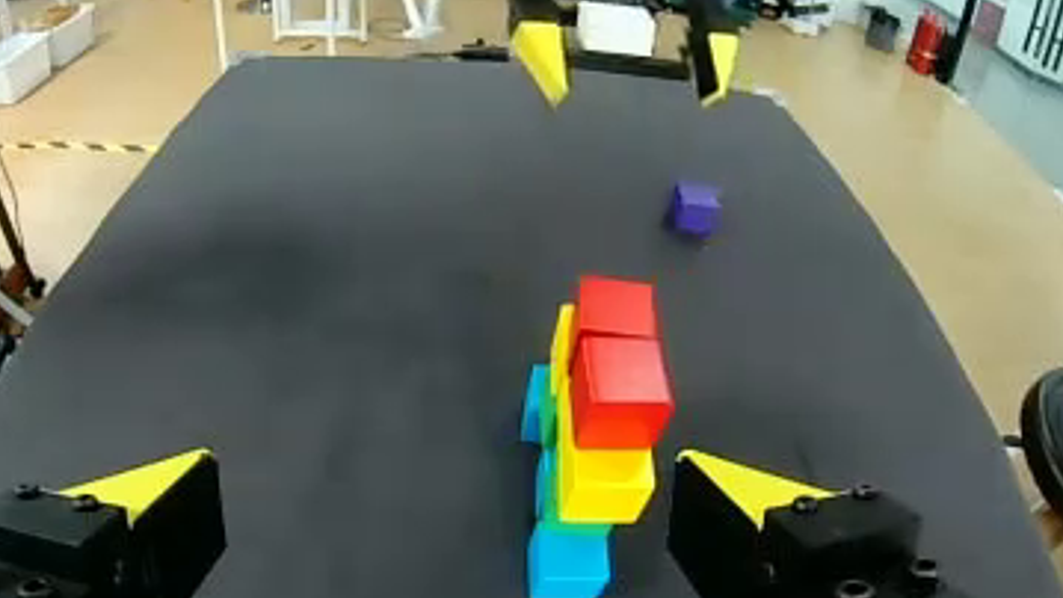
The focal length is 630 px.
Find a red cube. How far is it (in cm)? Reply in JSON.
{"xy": [617, 380], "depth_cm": 20.7}
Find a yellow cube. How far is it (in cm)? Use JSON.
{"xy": [605, 486], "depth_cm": 20.8}
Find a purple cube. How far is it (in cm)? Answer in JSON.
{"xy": [697, 202], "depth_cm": 46.7}
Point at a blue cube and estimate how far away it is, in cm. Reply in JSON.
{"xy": [564, 552], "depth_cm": 24.0}
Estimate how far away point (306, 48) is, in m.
2.841
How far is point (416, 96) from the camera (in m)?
0.644
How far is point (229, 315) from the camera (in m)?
0.380
